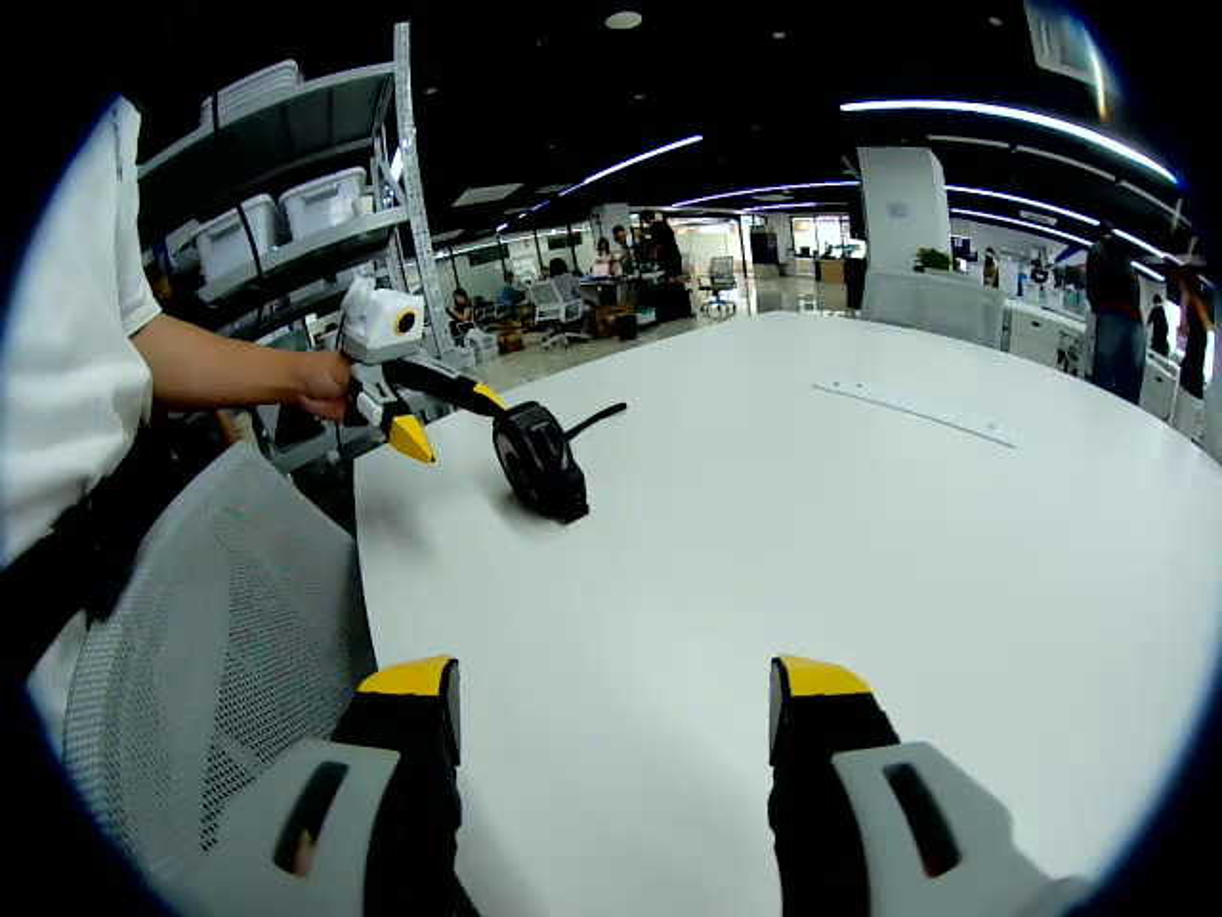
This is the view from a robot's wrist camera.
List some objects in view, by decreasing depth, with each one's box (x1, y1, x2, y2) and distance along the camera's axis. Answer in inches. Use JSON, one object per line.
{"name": "gray mesh chair", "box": [699, 256, 737, 311], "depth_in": 208.5}
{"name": "white office chair", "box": [529, 281, 590, 348], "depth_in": 190.1}
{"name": "white plastic bin", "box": [464, 329, 498, 363], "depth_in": 185.3}
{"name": "green potted plant", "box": [915, 248, 953, 271], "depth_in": 89.0}
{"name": "black tape measure", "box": [493, 401, 626, 523], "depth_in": 12.3}

